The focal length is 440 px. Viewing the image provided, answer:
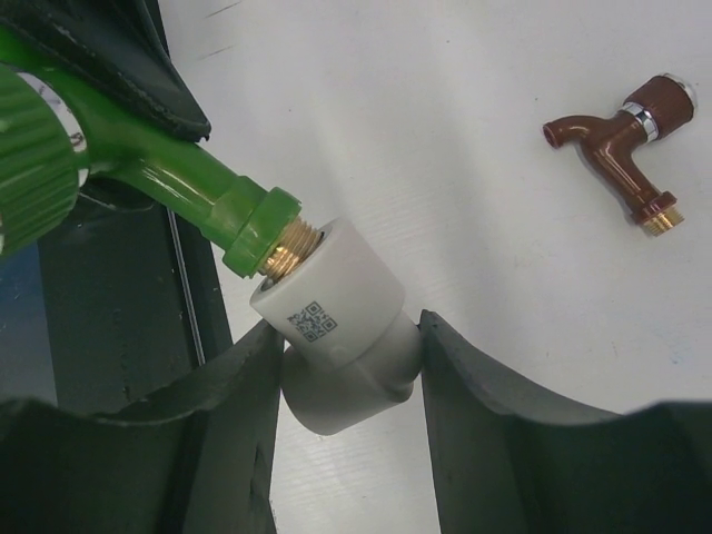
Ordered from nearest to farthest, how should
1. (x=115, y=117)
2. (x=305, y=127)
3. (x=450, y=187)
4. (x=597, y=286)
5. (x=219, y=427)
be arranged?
(x=219, y=427)
(x=115, y=117)
(x=597, y=286)
(x=450, y=187)
(x=305, y=127)

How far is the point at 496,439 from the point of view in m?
0.068

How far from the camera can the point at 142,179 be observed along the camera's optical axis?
4.38 inches

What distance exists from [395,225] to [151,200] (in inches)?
8.88

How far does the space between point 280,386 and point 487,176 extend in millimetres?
252

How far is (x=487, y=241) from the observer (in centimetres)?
31.8

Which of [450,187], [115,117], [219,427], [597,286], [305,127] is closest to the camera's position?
[219,427]

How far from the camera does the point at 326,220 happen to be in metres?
0.346

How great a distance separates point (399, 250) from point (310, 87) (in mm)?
162

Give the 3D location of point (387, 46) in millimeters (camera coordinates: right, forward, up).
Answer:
(25, 358, 188)

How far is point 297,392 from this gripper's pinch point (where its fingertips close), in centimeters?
3.1

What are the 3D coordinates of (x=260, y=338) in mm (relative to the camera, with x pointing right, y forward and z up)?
(-26, 117, -18)

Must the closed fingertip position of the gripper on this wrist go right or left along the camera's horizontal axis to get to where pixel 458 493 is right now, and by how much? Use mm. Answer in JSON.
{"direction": "right", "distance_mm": 23}

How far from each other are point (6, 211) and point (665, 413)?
99 millimetres

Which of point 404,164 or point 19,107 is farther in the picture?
point 404,164

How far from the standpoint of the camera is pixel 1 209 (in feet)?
0.245

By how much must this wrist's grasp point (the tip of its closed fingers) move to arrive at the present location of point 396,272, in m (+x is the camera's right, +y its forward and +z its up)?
(0.031, 0.179, 0.018)

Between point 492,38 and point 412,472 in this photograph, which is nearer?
point 412,472

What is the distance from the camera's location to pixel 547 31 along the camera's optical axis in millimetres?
333

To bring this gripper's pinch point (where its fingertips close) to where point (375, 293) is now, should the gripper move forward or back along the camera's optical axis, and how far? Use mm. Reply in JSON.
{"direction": "back", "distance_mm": 31}

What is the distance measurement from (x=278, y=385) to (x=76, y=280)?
0.340 metres

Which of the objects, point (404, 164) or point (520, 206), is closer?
point (520, 206)

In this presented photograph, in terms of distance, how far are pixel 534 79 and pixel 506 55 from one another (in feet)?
0.099

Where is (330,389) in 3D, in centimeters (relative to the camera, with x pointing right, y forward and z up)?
(-0.8, 12.7, -3.4)

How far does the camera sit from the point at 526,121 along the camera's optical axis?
325 mm

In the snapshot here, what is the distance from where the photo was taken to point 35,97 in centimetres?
8.3

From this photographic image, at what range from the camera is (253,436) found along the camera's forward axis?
95mm
